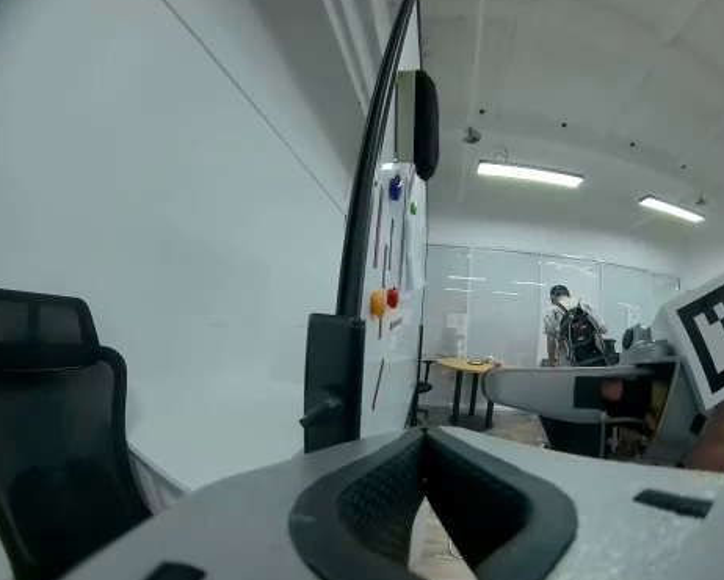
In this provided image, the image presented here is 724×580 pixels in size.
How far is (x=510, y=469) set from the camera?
0.05 m

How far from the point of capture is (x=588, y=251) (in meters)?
2.65

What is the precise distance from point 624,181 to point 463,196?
8.937 ft

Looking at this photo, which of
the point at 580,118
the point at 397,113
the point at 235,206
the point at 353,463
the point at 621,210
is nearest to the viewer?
the point at 353,463

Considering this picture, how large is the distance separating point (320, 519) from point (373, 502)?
0.03 m

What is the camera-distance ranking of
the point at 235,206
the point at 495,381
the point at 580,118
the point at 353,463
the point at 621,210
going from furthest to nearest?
the point at 621,210 → the point at 580,118 → the point at 235,206 → the point at 495,381 → the point at 353,463

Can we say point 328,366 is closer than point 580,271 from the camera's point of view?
Yes

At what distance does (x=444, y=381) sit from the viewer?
283.7 cm

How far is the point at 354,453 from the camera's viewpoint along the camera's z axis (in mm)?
79

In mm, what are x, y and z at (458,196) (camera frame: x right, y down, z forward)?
(1469, -1524, 3450)

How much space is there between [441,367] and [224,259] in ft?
8.88

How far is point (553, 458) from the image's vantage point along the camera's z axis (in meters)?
0.05

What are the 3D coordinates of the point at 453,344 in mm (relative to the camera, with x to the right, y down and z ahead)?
(1292, 772, 3131)

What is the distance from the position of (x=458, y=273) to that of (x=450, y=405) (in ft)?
6.26

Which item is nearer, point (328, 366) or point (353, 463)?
point (353, 463)

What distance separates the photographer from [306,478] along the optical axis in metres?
0.06

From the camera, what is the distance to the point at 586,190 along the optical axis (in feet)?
8.54

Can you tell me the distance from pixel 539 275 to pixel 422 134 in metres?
3.66

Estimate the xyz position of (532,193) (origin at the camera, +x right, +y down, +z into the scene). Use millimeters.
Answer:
(2648, -1656, 3084)

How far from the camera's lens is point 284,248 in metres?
1.55

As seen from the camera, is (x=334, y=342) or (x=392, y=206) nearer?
(x=334, y=342)

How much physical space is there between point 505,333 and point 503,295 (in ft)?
1.84

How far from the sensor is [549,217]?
293.7 centimetres
